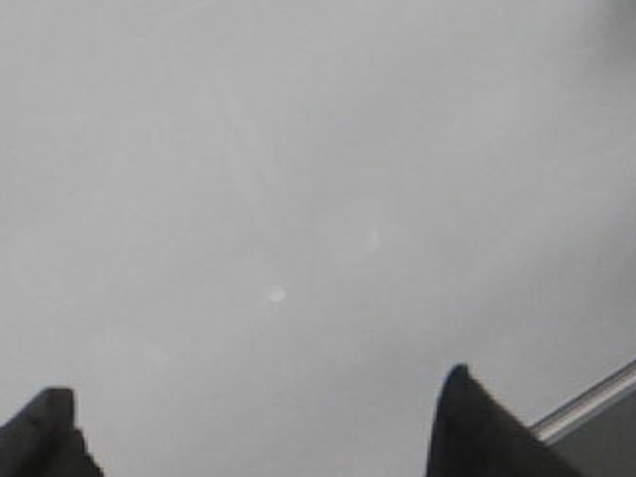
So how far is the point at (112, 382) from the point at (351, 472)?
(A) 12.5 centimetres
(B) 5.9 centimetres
(A) 12.5 centimetres
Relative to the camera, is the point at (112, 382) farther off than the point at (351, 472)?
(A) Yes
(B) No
(B) No
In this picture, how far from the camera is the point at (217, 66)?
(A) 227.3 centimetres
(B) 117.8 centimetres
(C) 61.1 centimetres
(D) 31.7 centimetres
(D) 31.7 centimetres
